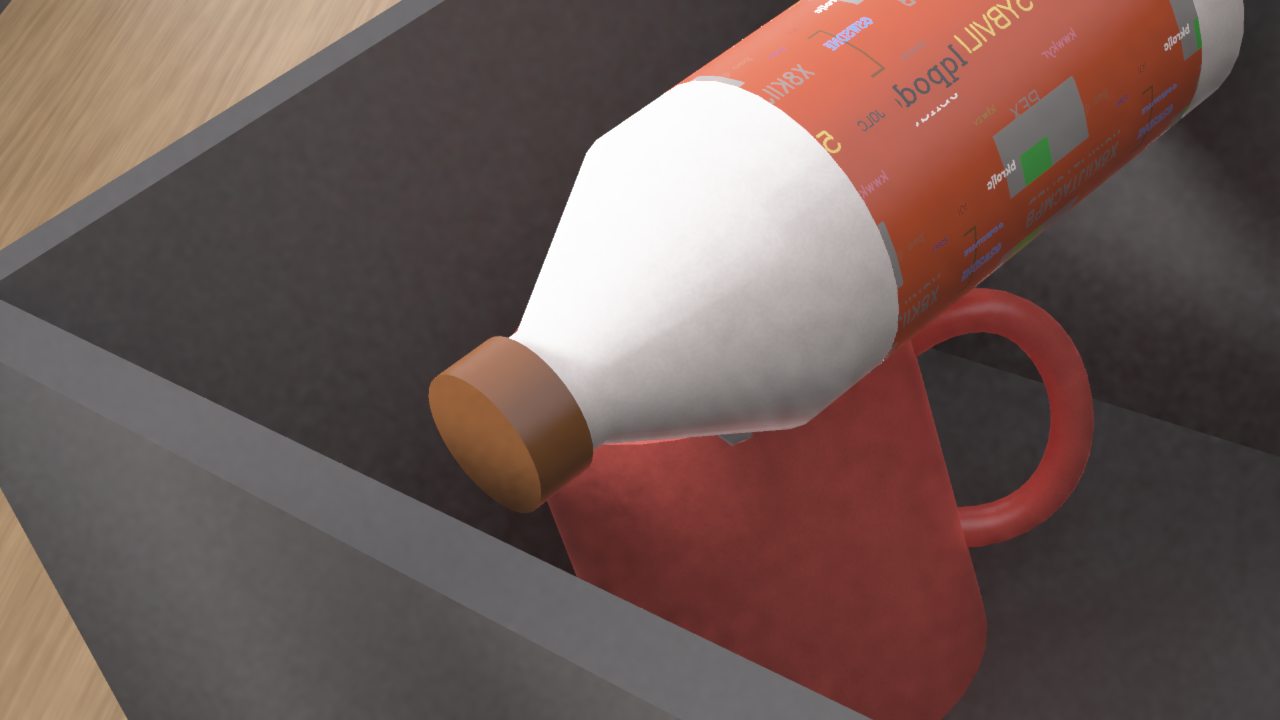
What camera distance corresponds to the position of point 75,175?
3.112 feet

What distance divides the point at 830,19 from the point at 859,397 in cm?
8.6

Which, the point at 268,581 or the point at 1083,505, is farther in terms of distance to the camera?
the point at 1083,505

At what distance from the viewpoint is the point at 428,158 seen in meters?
0.54

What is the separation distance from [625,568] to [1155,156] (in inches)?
6.42

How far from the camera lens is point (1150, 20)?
458mm

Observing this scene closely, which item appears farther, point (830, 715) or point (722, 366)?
point (722, 366)

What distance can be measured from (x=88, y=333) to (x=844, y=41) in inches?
6.89

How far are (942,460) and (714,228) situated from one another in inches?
5.35

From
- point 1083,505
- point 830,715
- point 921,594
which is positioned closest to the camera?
point 830,715

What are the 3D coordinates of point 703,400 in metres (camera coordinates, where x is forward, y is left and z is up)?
(0.418, -0.012, -0.007)

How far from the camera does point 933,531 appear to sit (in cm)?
51.4

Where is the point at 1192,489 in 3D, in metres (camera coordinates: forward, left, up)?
(0.570, -0.138, -0.032)

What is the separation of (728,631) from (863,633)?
3.1 centimetres

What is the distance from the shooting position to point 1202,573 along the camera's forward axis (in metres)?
0.54

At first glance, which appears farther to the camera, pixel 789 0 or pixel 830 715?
pixel 789 0

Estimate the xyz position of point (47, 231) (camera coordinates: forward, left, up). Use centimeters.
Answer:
(48.5, 12.6, 2.7)

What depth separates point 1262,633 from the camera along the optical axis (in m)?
0.52

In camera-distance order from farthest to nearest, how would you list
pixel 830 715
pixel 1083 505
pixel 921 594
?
pixel 1083 505 → pixel 921 594 → pixel 830 715

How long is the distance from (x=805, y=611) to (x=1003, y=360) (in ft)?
0.53

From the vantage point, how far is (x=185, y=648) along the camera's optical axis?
460 mm

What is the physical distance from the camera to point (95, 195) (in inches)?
19.43

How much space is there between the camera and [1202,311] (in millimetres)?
562
